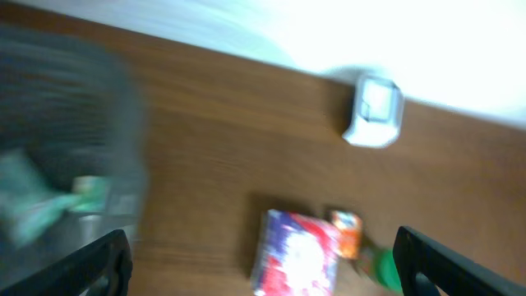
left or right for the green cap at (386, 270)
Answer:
right
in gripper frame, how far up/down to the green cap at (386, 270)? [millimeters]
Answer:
293 down
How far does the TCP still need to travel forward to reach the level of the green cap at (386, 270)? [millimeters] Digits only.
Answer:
227
